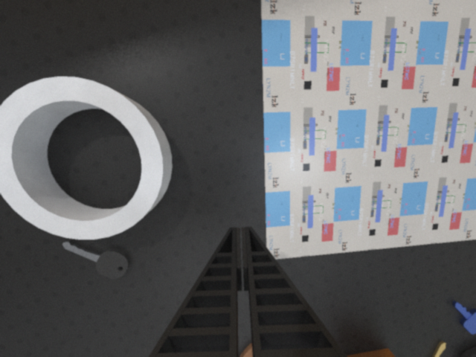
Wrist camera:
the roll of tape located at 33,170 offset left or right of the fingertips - 140 mm to the left
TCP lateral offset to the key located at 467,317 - 242 mm to the right
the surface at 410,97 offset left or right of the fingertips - 143 mm to the right
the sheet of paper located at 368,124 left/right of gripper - Right
